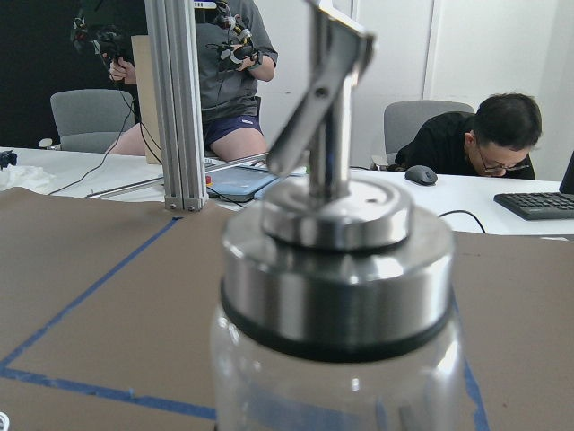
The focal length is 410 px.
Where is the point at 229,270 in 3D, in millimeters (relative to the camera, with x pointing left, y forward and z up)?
(29, 203, -28)

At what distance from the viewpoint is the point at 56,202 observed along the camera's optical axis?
2.432 feet

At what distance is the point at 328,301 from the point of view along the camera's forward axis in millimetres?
176

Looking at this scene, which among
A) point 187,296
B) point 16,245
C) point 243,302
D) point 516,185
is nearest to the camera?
point 243,302

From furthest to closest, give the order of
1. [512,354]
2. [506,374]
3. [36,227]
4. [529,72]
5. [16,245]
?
[529,72] > [36,227] > [16,245] > [512,354] > [506,374]

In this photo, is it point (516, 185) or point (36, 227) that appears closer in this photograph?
point (36, 227)

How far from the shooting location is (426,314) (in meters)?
0.213

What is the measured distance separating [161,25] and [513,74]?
2.206m

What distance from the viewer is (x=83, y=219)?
2.189 feet

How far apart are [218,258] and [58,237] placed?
0.251m

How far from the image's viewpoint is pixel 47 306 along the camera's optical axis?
44.3cm

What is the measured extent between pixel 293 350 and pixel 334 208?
0.218 feet

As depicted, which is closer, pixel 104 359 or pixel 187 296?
pixel 104 359

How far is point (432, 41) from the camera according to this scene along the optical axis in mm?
2240

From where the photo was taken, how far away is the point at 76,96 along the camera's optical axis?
2.396 metres

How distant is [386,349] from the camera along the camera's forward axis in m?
0.192

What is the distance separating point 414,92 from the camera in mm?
2356

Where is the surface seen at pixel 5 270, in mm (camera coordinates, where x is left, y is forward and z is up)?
(350, 512, -70)

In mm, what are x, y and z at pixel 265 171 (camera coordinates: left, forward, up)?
(64, 1187, 121)

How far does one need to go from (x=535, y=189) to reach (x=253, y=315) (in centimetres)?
117.4

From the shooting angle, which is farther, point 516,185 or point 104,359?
point 516,185

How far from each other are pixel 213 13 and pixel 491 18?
1653 mm

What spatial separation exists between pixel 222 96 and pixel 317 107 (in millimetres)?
1542
